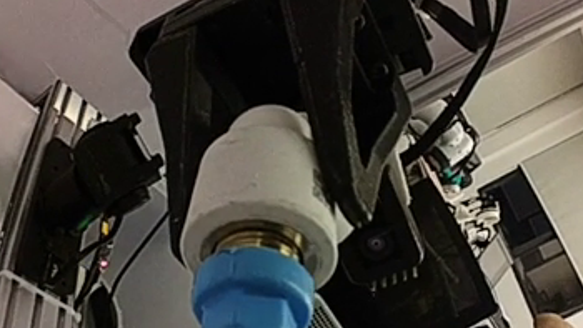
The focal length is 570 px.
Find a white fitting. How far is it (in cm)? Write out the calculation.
Location: (260, 175)
Opposite edges: (195, 182), (326, 199)
Span in the image = sqrt((326 - 195)^2 + (199 - 182)^2) = 132 px
Physical span: about 3.2 cm
Distance = focal length * physical span / span in the image = 570 * 3.2 / 132 = 13.8 cm
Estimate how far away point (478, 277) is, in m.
1.742
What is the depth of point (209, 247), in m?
0.129
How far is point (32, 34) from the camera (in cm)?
58.8
